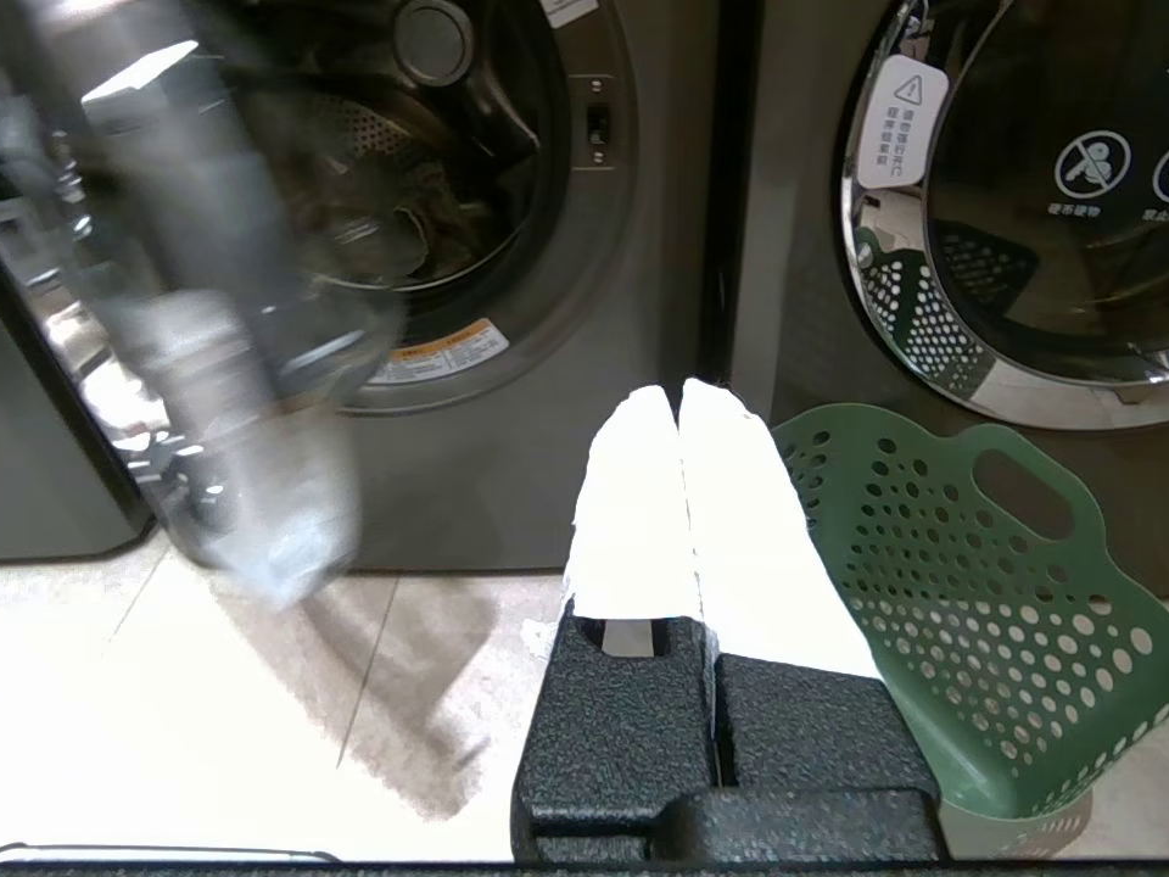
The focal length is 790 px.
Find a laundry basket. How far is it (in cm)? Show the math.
Location: (1038, 665)
Edges: (914, 422), (1096, 778)
Apparent span = sqrt((1096 - 914)**2 + (778 - 422)**2) = 400 px
True span ~ 35.0 cm
Distance from the camera = focal length * true span / apparent span = 790 * 35.0 / 400 = 69.1 cm
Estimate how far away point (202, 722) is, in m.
0.899
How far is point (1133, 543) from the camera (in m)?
0.924
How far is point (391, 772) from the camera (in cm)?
85.3
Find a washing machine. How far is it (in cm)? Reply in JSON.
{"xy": [1060, 253], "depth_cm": 67.8}
